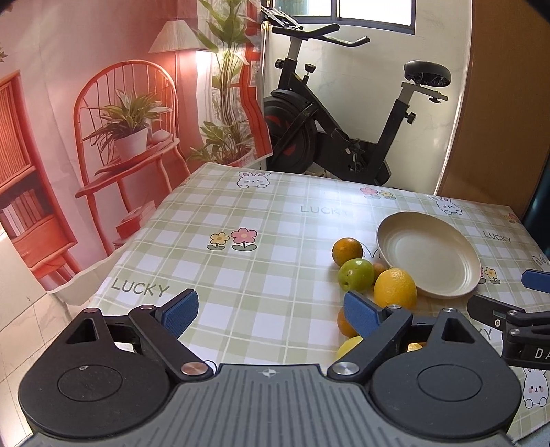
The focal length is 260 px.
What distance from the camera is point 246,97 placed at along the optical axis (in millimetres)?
1083

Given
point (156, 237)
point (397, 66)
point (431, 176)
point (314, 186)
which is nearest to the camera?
point (156, 237)

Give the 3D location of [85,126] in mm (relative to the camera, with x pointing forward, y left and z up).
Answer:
(550, 526, 304)

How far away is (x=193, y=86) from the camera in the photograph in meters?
0.819

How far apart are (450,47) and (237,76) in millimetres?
1049

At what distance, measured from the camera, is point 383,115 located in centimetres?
115.8

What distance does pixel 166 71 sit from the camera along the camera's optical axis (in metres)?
0.691

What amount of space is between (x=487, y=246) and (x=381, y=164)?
2.203 feet

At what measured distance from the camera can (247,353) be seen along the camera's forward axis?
25.0cm

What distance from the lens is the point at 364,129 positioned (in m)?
1.267

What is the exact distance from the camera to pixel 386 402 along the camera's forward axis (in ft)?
0.141

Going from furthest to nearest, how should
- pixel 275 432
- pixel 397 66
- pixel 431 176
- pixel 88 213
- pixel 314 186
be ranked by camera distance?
pixel 431 176, pixel 397 66, pixel 88 213, pixel 314 186, pixel 275 432

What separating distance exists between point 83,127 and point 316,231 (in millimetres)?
688

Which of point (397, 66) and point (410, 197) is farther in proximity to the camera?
point (397, 66)

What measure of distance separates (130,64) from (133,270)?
650 millimetres

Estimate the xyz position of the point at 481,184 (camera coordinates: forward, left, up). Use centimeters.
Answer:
(53.9, -60.7, 13.8)

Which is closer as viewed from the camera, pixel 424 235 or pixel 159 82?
pixel 424 235

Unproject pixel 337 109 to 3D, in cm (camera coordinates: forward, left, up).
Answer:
(129.9, -38.3, 69.3)

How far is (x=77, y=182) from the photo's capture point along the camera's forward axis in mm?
597

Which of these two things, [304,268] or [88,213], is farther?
[88,213]

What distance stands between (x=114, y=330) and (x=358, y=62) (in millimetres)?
1472

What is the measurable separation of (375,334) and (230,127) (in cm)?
116.2

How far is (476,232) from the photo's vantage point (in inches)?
18.80
